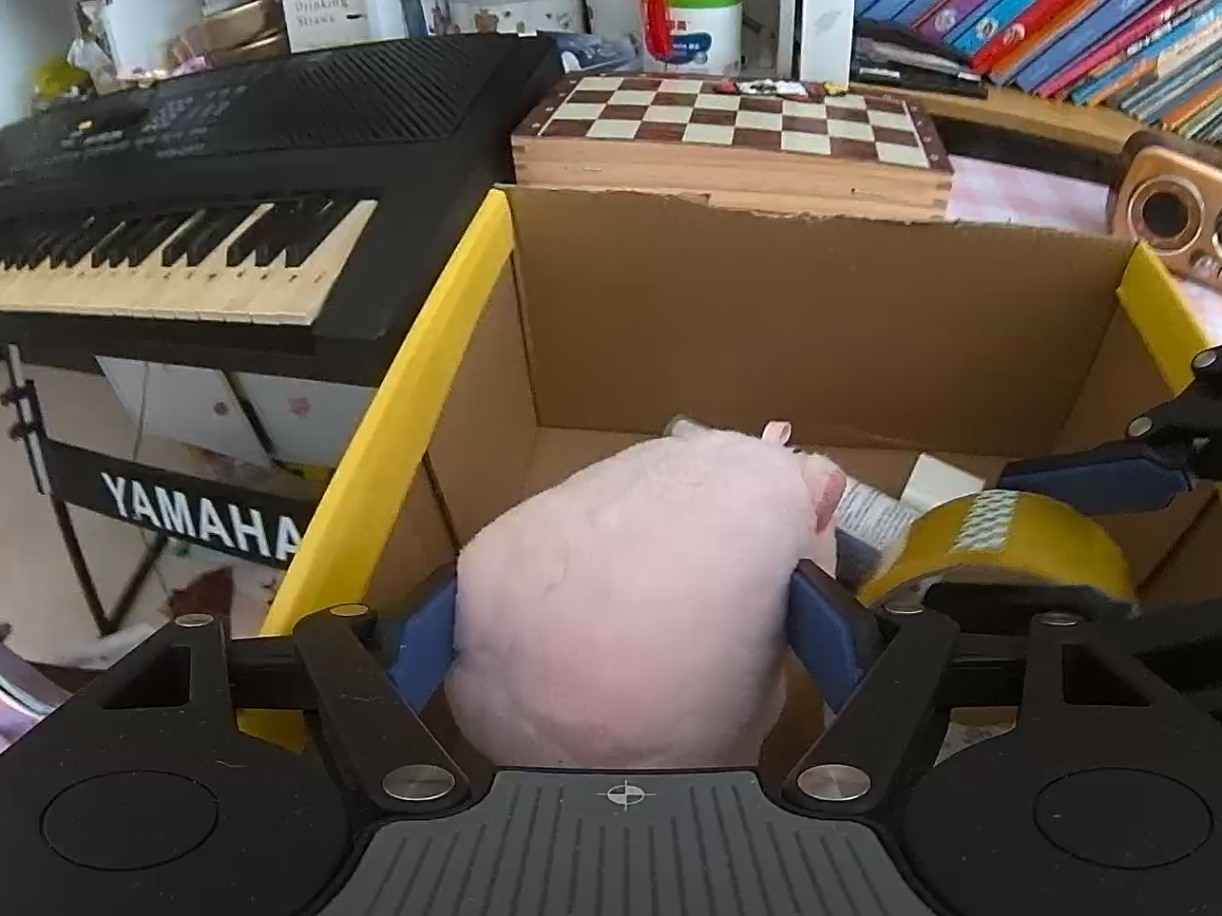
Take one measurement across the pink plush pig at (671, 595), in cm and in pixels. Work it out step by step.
True size ≈ 6.3 cm
Endpoints: (457, 586), (787, 601)
Apparent size = √((787 - 457)² + (601 - 586)²) = 330 px
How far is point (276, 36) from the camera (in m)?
0.70
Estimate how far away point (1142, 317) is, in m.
0.20
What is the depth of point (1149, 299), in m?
0.20
